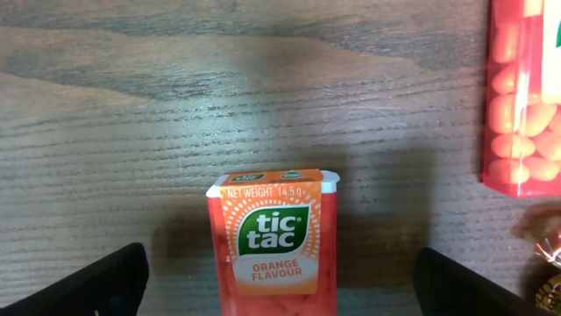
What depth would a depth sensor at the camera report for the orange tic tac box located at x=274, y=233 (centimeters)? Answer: 8.4 cm
